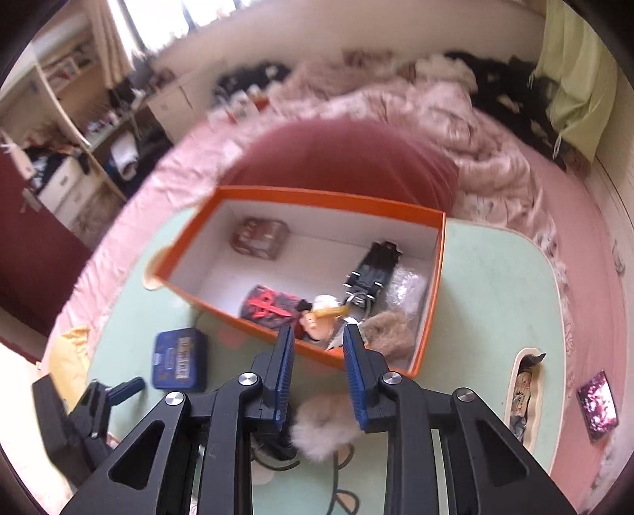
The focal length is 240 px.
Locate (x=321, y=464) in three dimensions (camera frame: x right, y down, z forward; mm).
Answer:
(4, 154, 146)

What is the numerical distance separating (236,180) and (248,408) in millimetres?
304

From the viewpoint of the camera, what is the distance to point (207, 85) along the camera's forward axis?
3.368 ft

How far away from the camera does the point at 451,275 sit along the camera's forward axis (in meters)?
0.209

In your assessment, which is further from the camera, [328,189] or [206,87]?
[206,87]

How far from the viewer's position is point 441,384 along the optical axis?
6.34 inches

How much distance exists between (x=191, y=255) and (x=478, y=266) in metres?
0.313

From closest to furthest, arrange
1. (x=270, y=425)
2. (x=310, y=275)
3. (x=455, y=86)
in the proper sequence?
(x=270, y=425) < (x=310, y=275) < (x=455, y=86)

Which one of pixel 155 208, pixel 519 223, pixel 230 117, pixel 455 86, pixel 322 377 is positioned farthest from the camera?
pixel 230 117

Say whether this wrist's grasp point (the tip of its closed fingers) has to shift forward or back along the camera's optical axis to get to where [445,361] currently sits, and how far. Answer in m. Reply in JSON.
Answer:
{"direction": "forward", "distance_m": 0.041}

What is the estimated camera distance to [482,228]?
230mm

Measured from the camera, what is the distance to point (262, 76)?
954 mm

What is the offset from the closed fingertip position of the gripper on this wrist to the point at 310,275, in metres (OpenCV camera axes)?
(-0.007, -0.029, 0.113)

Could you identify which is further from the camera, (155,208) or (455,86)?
(155,208)

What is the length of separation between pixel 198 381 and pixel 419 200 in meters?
0.307

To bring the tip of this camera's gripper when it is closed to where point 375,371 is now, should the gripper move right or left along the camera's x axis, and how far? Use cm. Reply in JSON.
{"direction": "right", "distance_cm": 2.0}

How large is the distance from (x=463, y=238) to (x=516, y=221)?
0.298 m

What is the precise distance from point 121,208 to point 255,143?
1842 mm

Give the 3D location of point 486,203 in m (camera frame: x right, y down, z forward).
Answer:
(0.349, -0.134, 0.397)

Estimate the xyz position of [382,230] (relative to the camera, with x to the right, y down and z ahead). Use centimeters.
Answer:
(6.2, -3.6, 22.1)

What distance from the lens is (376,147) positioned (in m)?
0.275

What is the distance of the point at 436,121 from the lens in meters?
0.453

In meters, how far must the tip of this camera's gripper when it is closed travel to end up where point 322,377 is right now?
0.079

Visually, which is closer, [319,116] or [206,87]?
[319,116]

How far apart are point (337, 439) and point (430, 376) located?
8.8 centimetres

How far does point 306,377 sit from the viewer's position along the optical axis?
0.624 feet

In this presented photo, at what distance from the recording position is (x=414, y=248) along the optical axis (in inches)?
8.61
